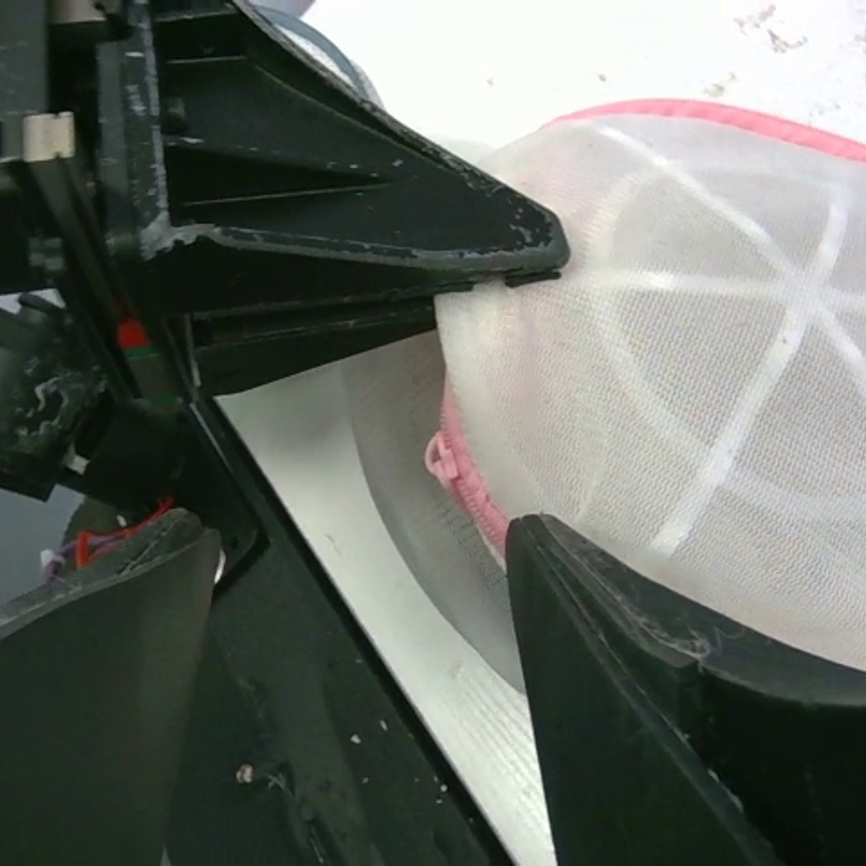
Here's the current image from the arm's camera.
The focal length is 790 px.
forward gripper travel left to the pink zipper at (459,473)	0.011 m
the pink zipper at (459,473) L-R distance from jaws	right by 0.020 m
